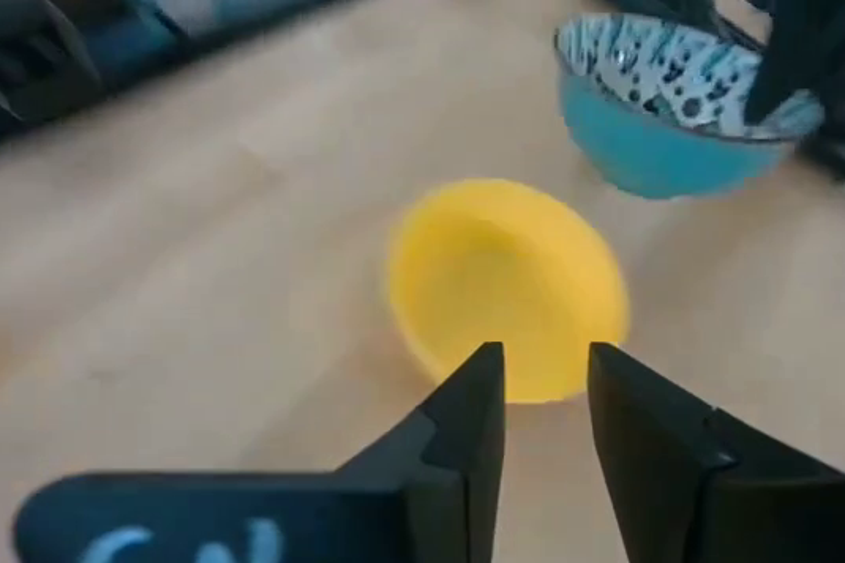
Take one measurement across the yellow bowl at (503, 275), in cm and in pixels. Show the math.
True size: about 13.5 cm
Edge pixels: (390, 258), (628, 324)
Size in pixels = sqrt((628 - 390)^2 + (324 - 258)^2) = 247 px
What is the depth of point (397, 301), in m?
0.27
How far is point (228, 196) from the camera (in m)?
0.32
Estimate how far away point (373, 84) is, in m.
0.42
